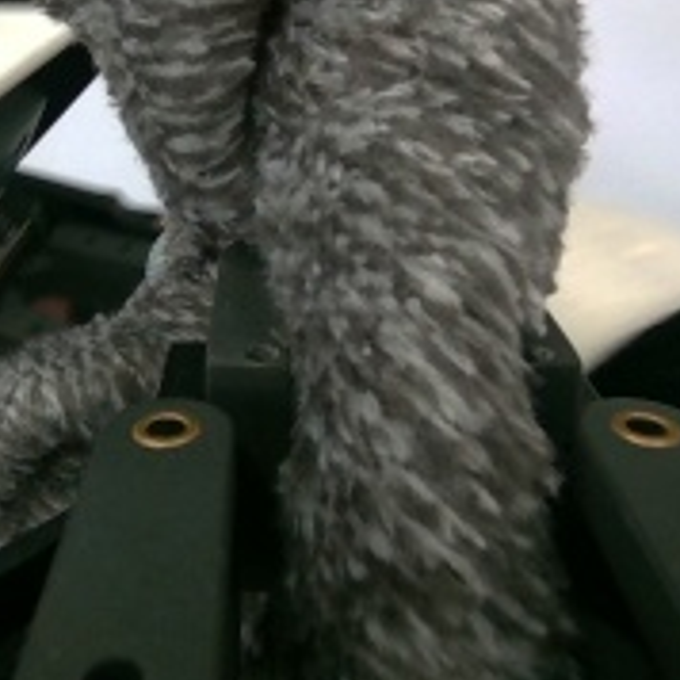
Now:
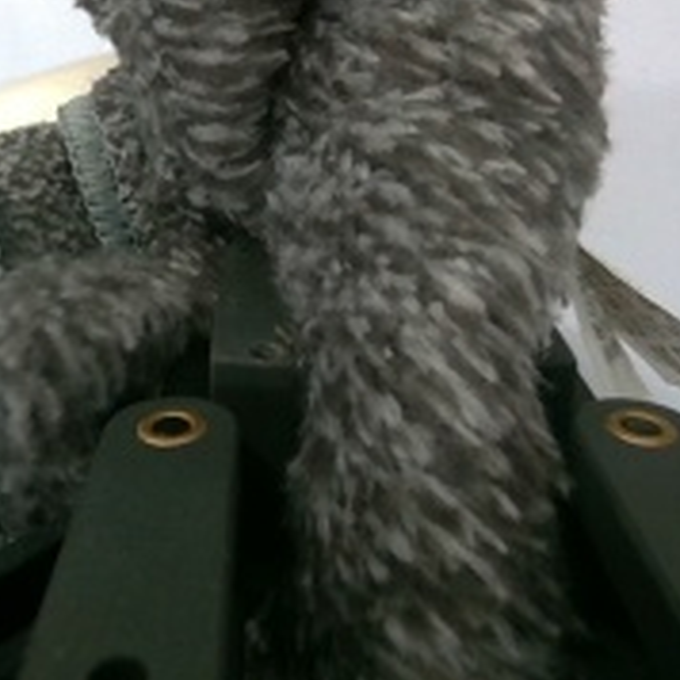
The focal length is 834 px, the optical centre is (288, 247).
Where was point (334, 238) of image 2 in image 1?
moved
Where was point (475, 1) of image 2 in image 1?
moved
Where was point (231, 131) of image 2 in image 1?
moved
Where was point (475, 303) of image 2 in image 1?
moved
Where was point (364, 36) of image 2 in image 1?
moved
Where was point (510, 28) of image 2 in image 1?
moved
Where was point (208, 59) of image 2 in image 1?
moved
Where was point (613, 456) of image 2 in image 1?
on the gripper
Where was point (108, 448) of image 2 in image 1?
on the gripper
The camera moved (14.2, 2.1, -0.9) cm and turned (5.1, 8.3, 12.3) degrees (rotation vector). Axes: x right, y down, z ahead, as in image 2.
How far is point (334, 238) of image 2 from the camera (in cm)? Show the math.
Same point in image 1: it moved, so can't triangulate
Depth by eye ≈ 7.8 cm
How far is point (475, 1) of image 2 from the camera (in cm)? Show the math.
Same point in image 1: it moved, so can't triangulate
Depth by eye ≈ 7.5 cm
